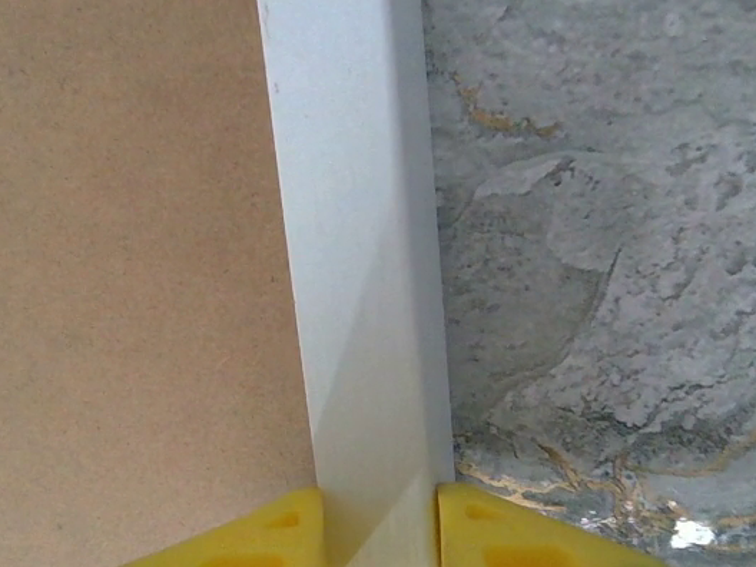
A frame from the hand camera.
[request] hand lined up w/ the white strip to within 1 in? Format: JSON
[reply] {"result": false}
[request] What's the forward offset of the white strip from the fingertips along the tool axis? Give it in inches. Format: JSON
[reply] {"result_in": 0.7}
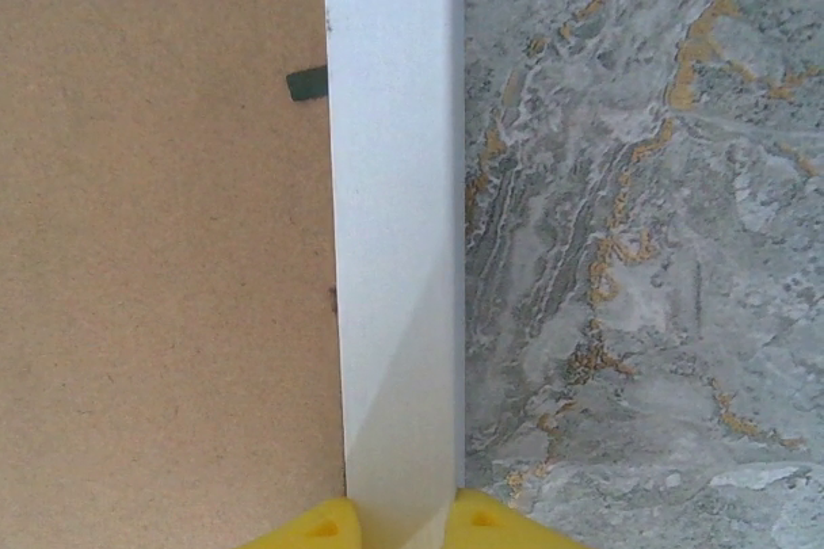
[request] What's the forward offset of the brown board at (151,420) from the fingertips along the tool axis? Give it in inches. Format: JSON
[reply] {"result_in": 1.4}
